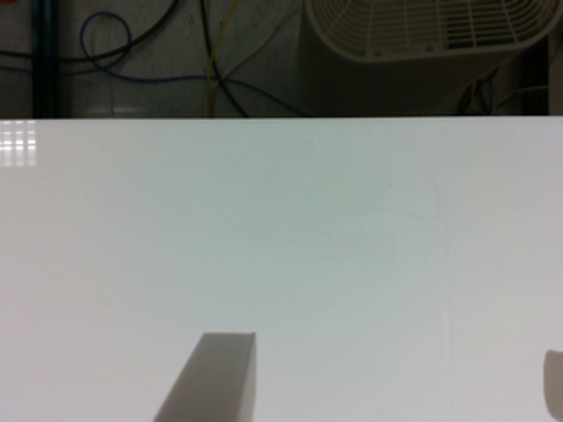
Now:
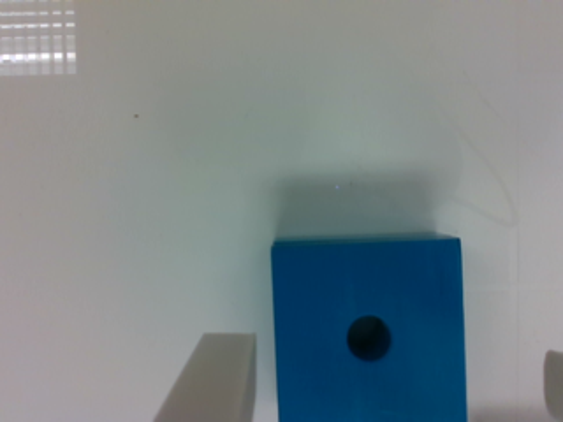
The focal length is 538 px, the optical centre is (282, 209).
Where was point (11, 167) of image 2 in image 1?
out of view
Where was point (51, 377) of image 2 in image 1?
out of view
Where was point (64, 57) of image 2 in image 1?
[24, 153]
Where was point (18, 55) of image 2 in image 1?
out of view
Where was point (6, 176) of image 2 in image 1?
out of view
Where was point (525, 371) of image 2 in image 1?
out of view
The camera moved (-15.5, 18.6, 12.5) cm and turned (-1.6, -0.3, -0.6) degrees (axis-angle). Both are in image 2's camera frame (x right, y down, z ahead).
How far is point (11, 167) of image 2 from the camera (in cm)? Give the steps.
In image 1: out of view, so can't triangulate
Estimated depth ≈ 142.3 cm
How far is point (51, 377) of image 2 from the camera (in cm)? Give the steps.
In image 1: out of view, so can't triangulate
Estimated depth ≈ 144.6 cm
